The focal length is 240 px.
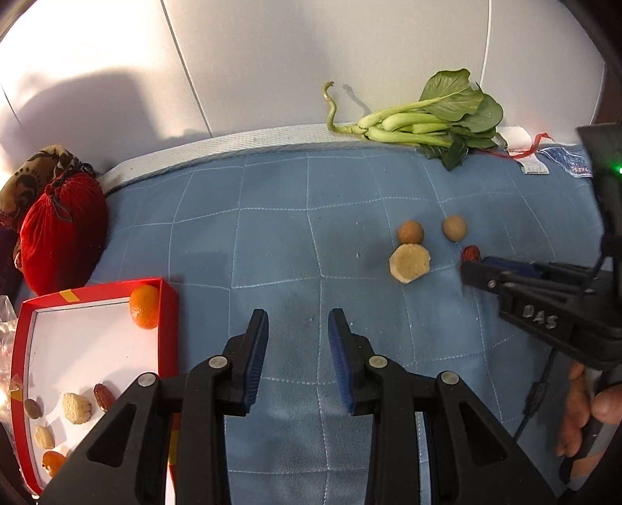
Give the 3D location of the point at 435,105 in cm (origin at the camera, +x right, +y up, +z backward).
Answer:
(15.3, 17.6, -22.7)

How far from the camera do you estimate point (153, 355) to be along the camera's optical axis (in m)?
0.148

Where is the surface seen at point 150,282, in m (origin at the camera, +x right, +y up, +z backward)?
(-0.124, -0.023, -0.159)

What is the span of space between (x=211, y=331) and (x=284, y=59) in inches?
11.44

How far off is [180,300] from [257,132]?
22.5 cm

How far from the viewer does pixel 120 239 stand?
0.216 meters

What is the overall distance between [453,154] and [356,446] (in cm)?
27.9

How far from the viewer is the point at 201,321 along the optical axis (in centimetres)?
16.6

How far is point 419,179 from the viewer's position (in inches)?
8.89

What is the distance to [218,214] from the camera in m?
0.215

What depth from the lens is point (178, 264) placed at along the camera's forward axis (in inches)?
7.54

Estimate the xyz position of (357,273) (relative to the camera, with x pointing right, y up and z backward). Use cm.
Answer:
(3.5, -1.6, -18.0)

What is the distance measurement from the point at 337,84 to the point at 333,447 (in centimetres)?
35.4

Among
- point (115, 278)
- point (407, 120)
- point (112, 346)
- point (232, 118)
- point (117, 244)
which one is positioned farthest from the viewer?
point (232, 118)

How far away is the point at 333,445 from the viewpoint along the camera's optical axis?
0.118 meters

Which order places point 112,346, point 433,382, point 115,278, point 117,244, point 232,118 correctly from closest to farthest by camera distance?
1. point 433,382
2. point 112,346
3. point 115,278
4. point 117,244
5. point 232,118

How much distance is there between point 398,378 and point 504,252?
18.9 cm

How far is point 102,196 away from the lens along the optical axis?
22.1cm

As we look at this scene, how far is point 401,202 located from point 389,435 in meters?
0.199

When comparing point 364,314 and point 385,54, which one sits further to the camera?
point 385,54

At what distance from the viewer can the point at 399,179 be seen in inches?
8.92

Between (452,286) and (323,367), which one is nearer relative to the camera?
(323,367)
